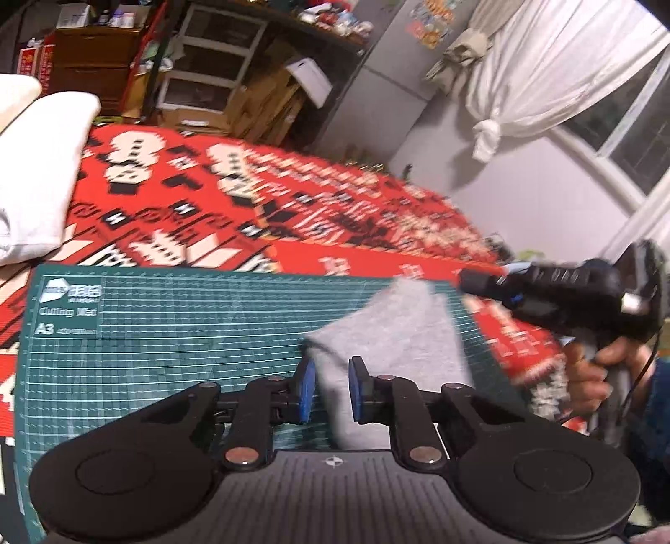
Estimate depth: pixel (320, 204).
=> roughly 38.3 centimeters
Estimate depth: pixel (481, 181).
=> roughly 141.8 centimeters
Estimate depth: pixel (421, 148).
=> roughly 171.2 centimeters
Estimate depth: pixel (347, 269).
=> roughly 32.1 centimeters
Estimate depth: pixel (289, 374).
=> roughly 20.8 centimeters
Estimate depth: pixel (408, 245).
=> roughly 42.4 centimeters
